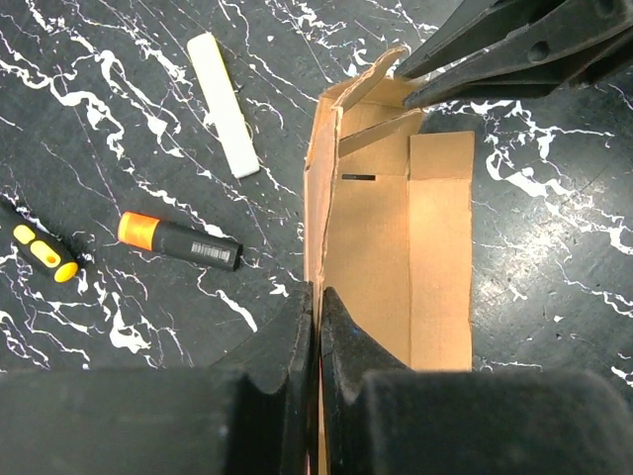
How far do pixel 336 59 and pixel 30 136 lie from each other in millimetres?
289

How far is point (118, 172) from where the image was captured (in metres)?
0.380

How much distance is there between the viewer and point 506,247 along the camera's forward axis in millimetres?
323

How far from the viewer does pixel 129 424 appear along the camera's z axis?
0.031m

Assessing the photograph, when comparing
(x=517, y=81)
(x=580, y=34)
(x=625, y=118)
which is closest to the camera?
(x=580, y=34)

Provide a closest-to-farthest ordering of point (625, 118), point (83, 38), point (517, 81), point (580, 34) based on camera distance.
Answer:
point (580, 34) → point (517, 81) → point (625, 118) → point (83, 38)

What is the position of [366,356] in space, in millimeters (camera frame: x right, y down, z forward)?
(10, 23, 83)

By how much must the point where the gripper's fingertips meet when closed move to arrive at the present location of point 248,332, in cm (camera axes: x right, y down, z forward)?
(-5.7, 6.1, 21.2)

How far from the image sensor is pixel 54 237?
390 millimetres

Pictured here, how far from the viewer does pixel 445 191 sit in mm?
328

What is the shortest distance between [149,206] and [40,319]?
15.4 centimetres

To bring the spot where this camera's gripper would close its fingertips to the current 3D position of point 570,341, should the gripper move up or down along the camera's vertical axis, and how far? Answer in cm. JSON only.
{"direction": "down", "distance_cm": 6.0}

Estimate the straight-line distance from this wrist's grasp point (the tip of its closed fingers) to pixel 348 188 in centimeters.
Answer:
16.0

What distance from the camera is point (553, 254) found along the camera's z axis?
1.041 ft

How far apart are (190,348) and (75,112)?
236mm

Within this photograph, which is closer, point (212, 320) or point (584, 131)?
point (584, 131)

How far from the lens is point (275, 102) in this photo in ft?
1.157

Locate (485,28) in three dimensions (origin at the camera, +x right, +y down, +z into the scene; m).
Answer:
(0.082, -0.101, 0.205)

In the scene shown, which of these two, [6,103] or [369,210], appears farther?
[6,103]

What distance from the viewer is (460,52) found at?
0.223 metres

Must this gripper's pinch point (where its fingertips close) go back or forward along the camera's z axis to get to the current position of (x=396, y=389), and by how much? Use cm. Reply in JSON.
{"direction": "back", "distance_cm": 11.7}

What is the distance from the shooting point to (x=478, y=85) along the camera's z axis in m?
0.230

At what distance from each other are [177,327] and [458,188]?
0.262 m

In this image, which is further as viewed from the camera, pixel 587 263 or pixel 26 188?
pixel 26 188

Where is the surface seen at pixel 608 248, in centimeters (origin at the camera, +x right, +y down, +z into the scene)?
(21.6, 0.8, 31.0)

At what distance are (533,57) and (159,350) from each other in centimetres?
35.0

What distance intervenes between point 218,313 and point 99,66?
9.54 inches
